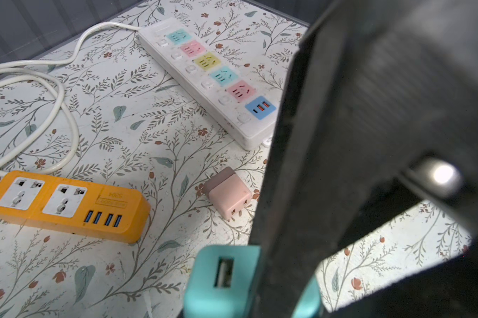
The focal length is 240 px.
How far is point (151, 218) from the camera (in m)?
0.282
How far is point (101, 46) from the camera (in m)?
0.441
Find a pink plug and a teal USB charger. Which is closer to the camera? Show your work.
Pink plug: pixel (227, 191), depth ≈ 27.5 cm
Teal USB charger: pixel (224, 266), depth ≈ 7.9 cm
Compare the depths: 7.9 < 27.5
Answer: teal USB charger
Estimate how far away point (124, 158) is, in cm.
32.2
